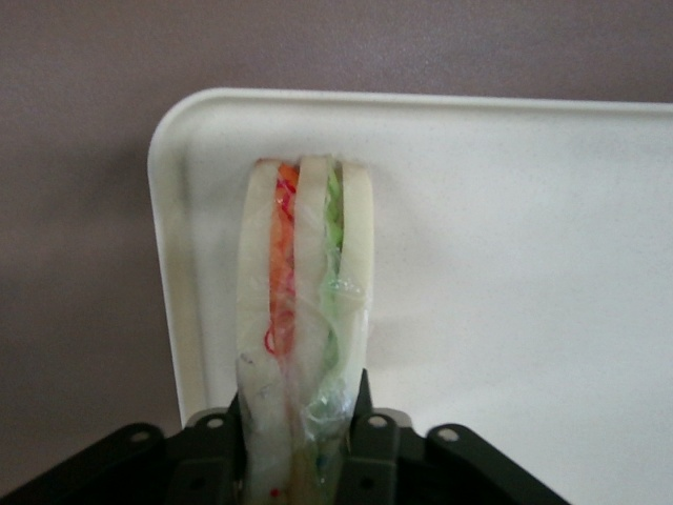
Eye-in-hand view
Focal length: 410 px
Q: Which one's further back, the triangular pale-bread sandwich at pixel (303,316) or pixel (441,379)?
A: Pixel (441,379).
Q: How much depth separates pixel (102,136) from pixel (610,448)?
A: ~68 millimeters.
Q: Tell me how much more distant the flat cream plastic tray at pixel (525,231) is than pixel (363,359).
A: ~67 millimeters.
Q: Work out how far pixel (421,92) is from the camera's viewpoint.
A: ~174 millimeters.
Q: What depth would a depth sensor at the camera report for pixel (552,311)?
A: ~211 millimeters.
